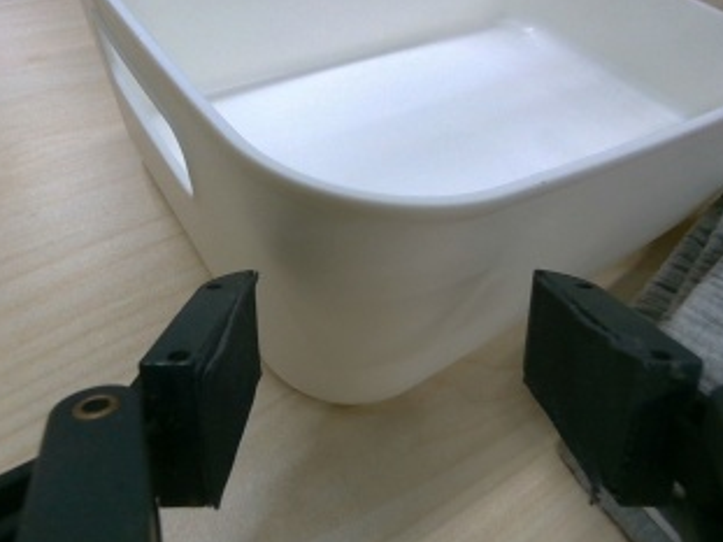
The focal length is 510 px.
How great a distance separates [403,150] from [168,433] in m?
0.194

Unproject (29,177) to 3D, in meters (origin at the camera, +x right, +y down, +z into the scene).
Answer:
(-0.139, -0.039, 0.207)

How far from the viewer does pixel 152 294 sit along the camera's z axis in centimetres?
17.7

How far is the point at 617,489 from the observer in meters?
0.071

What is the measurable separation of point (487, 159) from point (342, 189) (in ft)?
0.619

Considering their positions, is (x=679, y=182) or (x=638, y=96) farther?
(x=638, y=96)

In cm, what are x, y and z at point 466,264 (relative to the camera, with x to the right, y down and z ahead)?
(1.7, -0.1, 8.2)

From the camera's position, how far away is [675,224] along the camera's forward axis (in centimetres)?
20.2

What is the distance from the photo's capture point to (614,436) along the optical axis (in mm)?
72

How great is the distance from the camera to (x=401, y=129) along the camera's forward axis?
250mm

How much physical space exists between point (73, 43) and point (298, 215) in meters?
0.282

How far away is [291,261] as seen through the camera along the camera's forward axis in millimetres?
81

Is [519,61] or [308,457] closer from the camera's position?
[308,457]

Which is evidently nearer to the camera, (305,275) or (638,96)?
(305,275)

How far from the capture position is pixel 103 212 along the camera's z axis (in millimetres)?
199

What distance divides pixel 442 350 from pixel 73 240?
5.75 inches

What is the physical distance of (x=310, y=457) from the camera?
0.482 feet

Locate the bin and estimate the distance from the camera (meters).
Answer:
(373, 245), 0.072 meters
